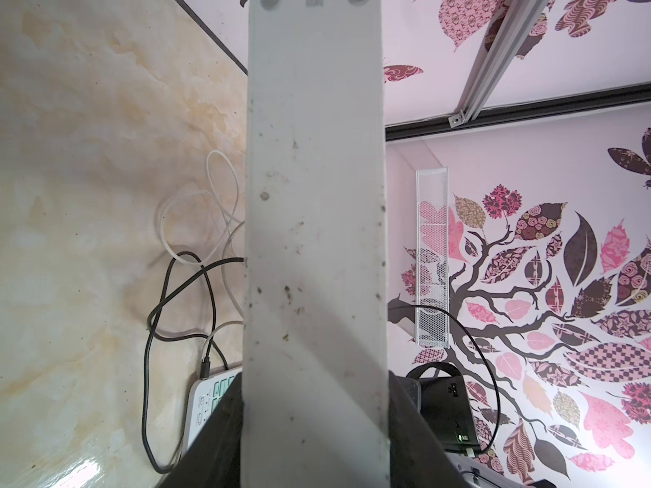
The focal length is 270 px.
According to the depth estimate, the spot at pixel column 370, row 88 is 75 millimeters from the camera.
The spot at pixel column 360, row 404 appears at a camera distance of 73 millimeters.
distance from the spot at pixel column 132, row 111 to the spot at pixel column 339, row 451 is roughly 298 millimeters
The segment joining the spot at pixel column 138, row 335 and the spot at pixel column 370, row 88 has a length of 275 millimeters.
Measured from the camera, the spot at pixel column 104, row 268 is 213 millimeters away.
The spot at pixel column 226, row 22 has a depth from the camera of 377 millimeters.
